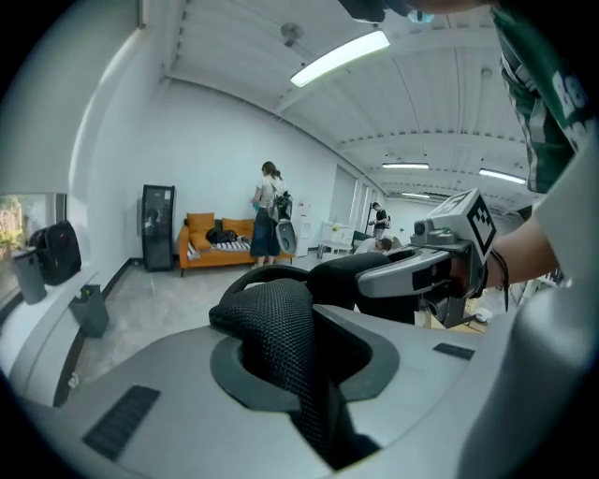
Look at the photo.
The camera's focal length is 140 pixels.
If you measured straight from the orange sofa at (211, 245) to the person at (267, 219) with a ruler, what would you get?
A) 0.86 metres B) 0.39 metres
A
How far back from the lens is the orange sofa at (211, 245)?
A) 6.59 metres B) 0.91 metres C) 3.40 metres D) 1.76 metres
D
Please give distance of pixel (419, 210) from pixel (181, 147).
A) 8.70 metres B) 17.68 metres C) 4.28 metres
A
please estimate depth for pixel (419, 210)
A) 2.58 metres B) 12.25 metres C) 5.62 metres D) 1.19 metres
C
